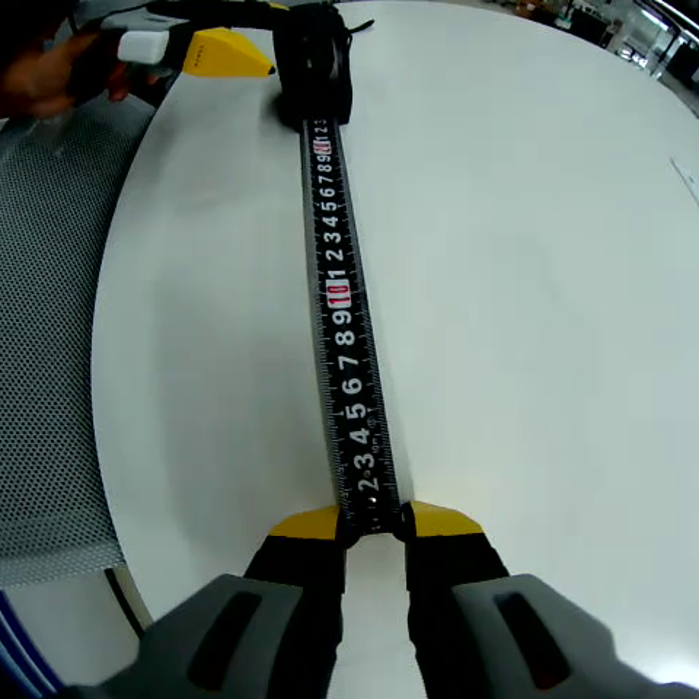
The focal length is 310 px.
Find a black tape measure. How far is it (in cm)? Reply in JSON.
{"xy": [348, 370], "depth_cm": 12.1}
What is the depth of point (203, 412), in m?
0.13
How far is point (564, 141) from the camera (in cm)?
16.5
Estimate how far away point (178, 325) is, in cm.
14.0
